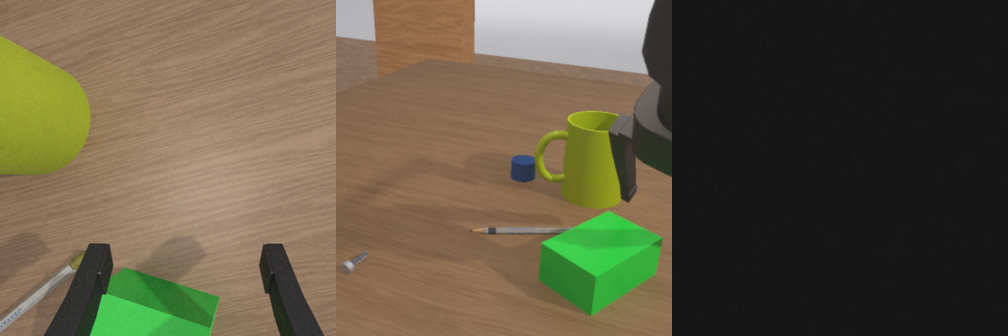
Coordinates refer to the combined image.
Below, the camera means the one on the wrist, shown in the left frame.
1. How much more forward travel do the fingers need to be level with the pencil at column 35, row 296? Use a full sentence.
In the pointing direction, the distance still to close between the jaws and the pencil at column 35, row 296 is 2.4 cm.
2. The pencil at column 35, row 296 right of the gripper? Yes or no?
no
